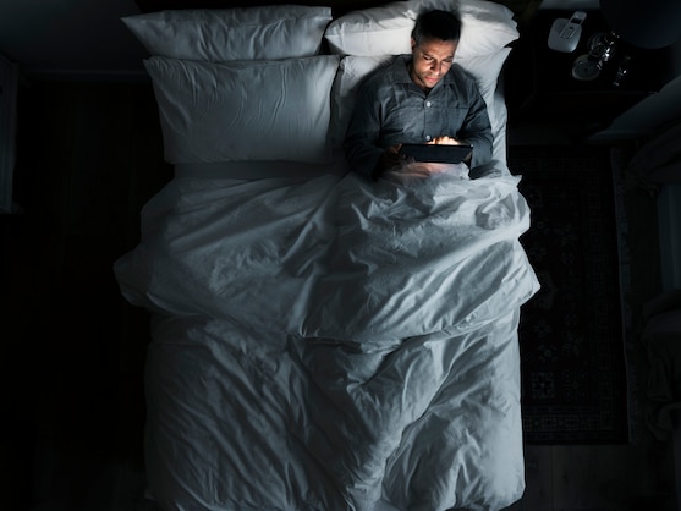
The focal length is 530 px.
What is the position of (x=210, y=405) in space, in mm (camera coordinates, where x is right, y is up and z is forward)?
(-360, -416, 1457)

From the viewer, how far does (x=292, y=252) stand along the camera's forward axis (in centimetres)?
153

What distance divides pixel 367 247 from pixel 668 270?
1.46 metres

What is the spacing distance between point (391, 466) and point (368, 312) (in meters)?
0.44

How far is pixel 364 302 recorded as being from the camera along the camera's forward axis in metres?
1.41

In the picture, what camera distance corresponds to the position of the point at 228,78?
1598mm

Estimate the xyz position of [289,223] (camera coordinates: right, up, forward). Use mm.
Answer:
(-152, 96, 1557)

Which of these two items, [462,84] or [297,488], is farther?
[462,84]

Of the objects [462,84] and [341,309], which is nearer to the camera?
[341,309]

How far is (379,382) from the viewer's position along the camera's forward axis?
1418 mm

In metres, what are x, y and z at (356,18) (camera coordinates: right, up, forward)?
(0.05, 0.73, 1.63)

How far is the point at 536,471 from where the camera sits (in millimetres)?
2088

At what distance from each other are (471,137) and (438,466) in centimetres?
101

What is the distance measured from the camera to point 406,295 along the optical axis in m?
1.42

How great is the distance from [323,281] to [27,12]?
1.34 metres

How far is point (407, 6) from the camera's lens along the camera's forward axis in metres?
1.62

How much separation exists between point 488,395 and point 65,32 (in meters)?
1.85

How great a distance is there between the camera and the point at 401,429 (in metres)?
1.39

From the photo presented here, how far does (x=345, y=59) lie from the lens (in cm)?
170

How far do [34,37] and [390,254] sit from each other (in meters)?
1.49
